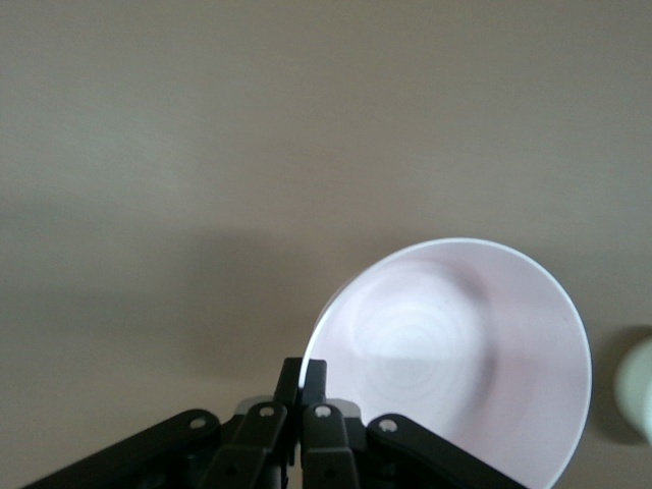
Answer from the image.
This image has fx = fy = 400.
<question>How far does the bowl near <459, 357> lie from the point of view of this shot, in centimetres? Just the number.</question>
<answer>17.8</answer>
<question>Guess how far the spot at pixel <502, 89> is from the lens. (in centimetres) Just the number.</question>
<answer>32.8</answer>
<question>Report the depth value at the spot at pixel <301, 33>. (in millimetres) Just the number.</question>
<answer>309</answer>
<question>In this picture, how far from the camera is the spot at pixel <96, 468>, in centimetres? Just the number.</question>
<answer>9.3</answer>
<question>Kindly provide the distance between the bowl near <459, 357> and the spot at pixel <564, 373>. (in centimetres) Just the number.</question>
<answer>4.1</answer>
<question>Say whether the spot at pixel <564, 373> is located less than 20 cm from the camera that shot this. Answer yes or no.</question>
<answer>Yes</answer>
